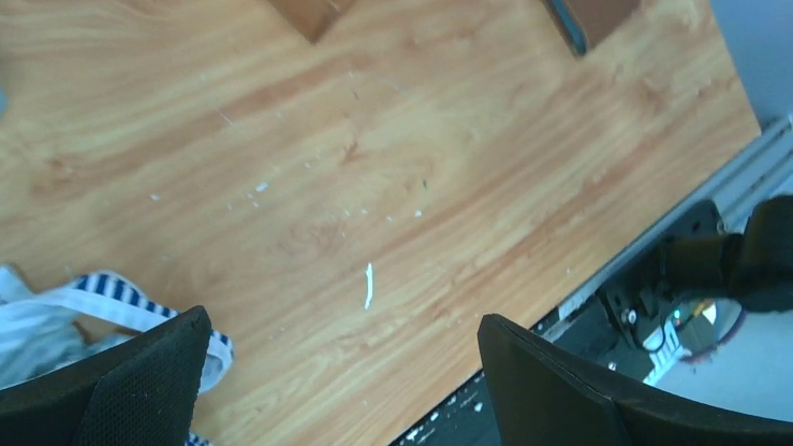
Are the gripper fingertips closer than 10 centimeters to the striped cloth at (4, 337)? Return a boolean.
False
